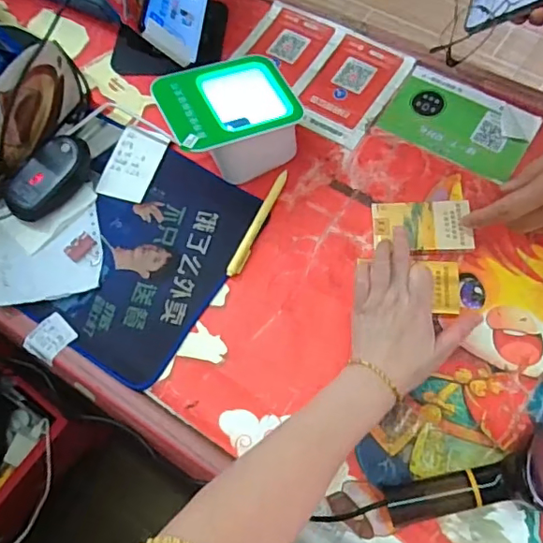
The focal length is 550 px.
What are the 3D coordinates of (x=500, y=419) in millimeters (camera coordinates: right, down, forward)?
(217, 141, 523)

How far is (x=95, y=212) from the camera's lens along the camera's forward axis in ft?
2.077

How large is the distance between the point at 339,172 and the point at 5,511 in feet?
2.242

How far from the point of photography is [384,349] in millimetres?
493

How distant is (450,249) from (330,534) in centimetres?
29.7

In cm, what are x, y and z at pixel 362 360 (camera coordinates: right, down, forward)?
(8.2, 8.0, 49.2)

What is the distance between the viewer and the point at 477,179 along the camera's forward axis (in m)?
0.602

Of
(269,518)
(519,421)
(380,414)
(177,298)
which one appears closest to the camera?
(269,518)

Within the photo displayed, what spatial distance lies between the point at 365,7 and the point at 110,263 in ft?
5.222

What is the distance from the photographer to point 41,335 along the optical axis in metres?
0.582

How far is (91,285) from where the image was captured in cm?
60.1

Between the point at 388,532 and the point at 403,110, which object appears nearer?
the point at 388,532

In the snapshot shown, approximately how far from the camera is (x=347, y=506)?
0.497 metres

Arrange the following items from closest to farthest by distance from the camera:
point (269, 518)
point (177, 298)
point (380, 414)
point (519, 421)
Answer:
point (269, 518)
point (380, 414)
point (519, 421)
point (177, 298)

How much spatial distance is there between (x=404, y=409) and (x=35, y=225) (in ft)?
1.476

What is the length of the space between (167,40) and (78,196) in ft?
0.660

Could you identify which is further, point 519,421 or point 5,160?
point 5,160

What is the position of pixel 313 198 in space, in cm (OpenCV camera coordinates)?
(4.7, -8.2, 61.6)

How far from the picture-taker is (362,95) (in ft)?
2.159

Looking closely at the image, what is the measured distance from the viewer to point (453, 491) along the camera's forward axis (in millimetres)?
464

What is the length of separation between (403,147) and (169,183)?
27.1 centimetres

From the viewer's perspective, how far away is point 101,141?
67.3 cm

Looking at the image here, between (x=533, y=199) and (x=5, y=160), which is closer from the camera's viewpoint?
(x=533, y=199)
